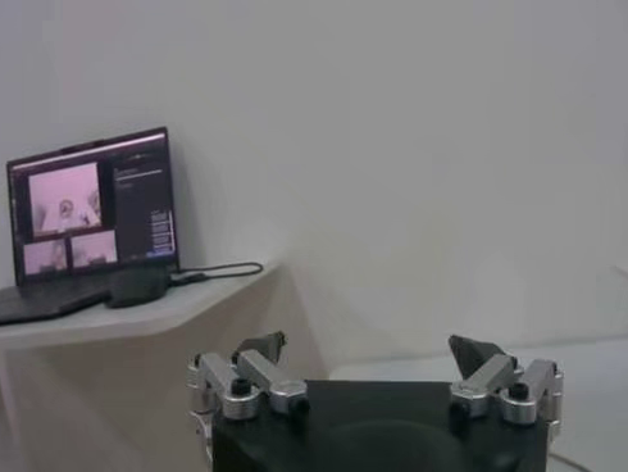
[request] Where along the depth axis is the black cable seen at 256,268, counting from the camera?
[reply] Approx. 63.3 cm
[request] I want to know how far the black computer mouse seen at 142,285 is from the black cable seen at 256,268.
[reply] Approx. 16.4 cm
